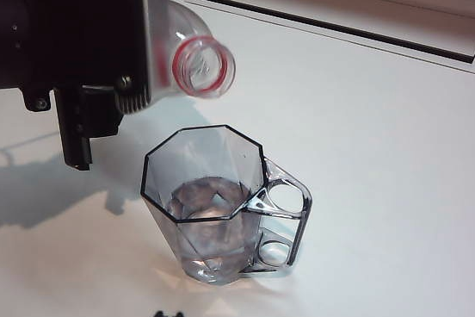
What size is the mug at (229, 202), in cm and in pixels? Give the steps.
True size ~ 12.5 cm
Edge pixels: (187, 128), (269, 271)
Size in pixels = sqrt((269 - 187)**2 + (271 - 128)**2) = 165 px
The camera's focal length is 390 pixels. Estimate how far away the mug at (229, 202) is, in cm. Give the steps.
Distance from the camera = focal length * true size / size in pixels = 390 * 12.5 / 165 = 29.5 cm
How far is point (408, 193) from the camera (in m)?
0.34
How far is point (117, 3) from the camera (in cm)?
19.0
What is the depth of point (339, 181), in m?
0.35
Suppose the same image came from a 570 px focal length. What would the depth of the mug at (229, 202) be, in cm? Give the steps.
Distance from the camera = focal length * true size / size in pixels = 570 * 12.5 / 165 = 43.2 cm
